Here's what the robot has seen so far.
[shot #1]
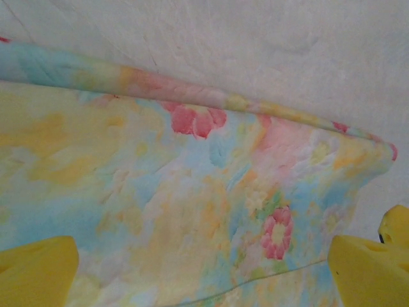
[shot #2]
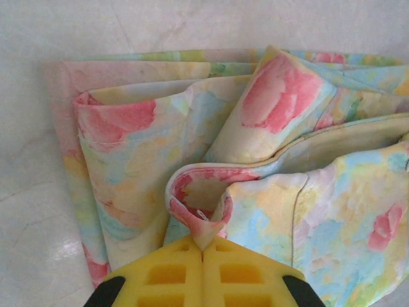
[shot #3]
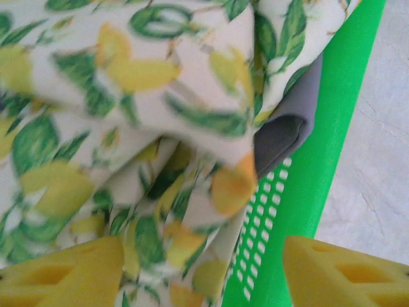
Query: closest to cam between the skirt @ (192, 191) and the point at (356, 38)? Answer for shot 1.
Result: The skirt @ (192, 191)
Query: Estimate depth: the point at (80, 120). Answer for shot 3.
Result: Roughly 0.084 meters
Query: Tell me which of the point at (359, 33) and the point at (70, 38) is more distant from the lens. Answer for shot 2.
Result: The point at (359, 33)
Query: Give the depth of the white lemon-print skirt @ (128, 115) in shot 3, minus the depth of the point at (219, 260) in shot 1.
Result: -0.107 meters
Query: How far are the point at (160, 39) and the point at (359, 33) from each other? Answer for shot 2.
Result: Roughly 0.127 meters
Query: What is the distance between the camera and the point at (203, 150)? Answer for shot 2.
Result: Roughly 0.112 meters
